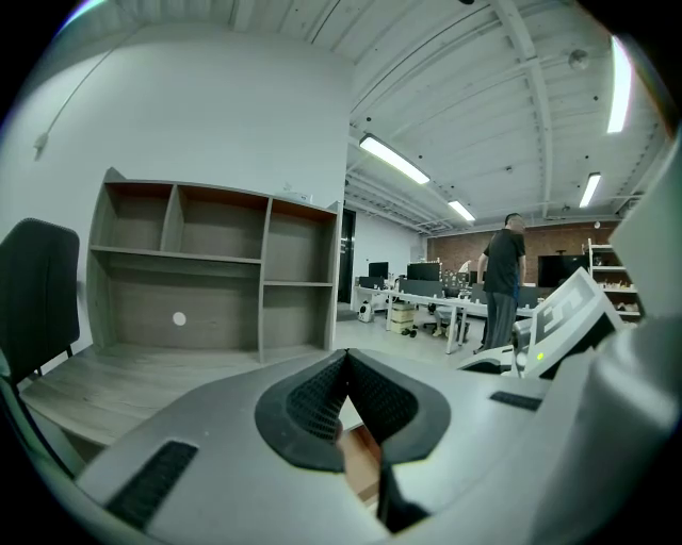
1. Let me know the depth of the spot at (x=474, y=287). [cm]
165.4 centimeters or so.
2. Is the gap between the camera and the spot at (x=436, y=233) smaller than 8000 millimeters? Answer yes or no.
Yes.
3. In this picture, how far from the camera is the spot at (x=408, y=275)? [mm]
About 2657 millimeters.
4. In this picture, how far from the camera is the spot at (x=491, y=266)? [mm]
Looks like 1275 millimeters.
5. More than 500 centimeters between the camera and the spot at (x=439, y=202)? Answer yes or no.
No.
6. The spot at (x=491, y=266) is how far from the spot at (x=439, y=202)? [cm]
The distance is about 259.1 centimeters.
